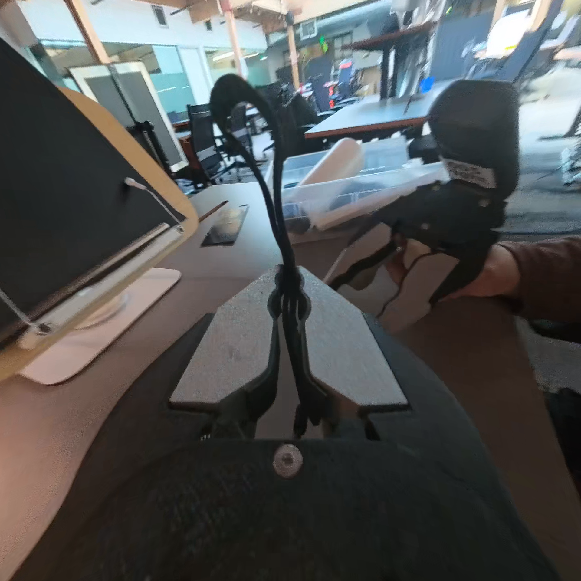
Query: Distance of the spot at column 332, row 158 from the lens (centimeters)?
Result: 45.2 cm.
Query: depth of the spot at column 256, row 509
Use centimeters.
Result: 4.3 cm.
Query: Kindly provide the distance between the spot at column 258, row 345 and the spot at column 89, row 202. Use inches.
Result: 13.1 in.
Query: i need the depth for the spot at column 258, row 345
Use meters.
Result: 0.082 m.
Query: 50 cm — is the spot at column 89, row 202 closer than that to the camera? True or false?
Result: True.
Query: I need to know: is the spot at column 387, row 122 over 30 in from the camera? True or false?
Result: True.
